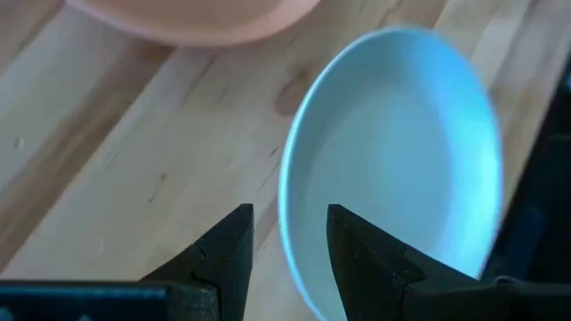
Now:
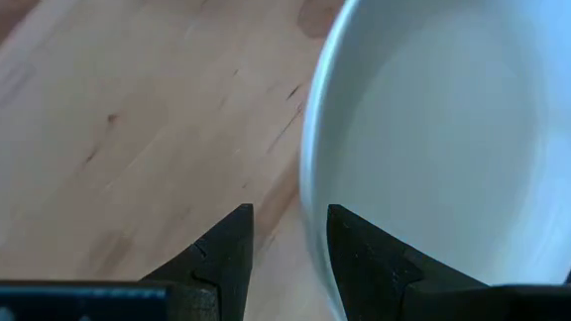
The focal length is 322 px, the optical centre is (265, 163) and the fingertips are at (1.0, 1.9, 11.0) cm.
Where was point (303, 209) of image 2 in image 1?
[280, 235]
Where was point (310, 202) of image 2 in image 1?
[285, 229]
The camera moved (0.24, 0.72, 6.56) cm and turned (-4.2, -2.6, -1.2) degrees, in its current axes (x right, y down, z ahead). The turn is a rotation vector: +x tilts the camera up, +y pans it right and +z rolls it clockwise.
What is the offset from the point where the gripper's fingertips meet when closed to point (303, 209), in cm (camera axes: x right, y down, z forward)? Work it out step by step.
Match in image 1: (280, 235)
Lens distortion: small
Corrected for the turn = (280, 235) rotated by (4.2, 2.6, 1.2) degrees = (293, 211)
Shift in x = 293 − 303 = -10 px
Pixels from centre = 293 − 265 = 28 px
Depth = (focal length × move right − pixels from centre × move ahead) / shift = (322 × 0.24 − 28 × 6.56) / (-10) = (77.28 − 183.68) / (-10) = -106.4 / (-10) = 10.6 cm
Right of the camera = (x − centre x) × depth / focal length = (303 − 265) × 10.6 / 322 = 1.3 cm
Down from the camera = (y − centre y) × depth / focal length = (209 − 163) × 10.6 / 322 = 1.5 cm
From the fingertips = (right, down, depth) − fingertips = (1.3, 1.5, 10.6) − (1.0, 1.9, 11.0) = (0.3, -0.4, -0.4) cm
Between the fingers? yes
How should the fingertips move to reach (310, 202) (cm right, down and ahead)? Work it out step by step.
Match in image 1: (285, 229)
Lens distortion: small
Corrected for the turn = (285, 229) rotated by (4.2, 2.6, 1.2) degrees = (298, 205)
Shift in x = 298 − 310 = -12 px
Pixels from centre = 298 − 265 = 33 px
Depth = (focal length × move right − pixels from centre × move ahead) / shift = (322 × 0.24 − 33 × 6.56) / (-12) = (77.28 − 216.48) / (-12) = -139.2 / (-12) = 11.6 cm
Right of the camera = (x − centre x) × depth / focal length = (310 − 265) × 11.6 / 322 = 1.6 cm
Down from the camera = (y − centre y) × depth / focal length = (202 − 163) × 11.6 / 322 = 1.4 cm
From the fingertips = (right, down, depth) − fingertips = (1.6, 1.4, 11.6) − (1.0, 1.9, 11.0) = (0.6, -0.5, 0.6) cm
Between the fingers? maybe
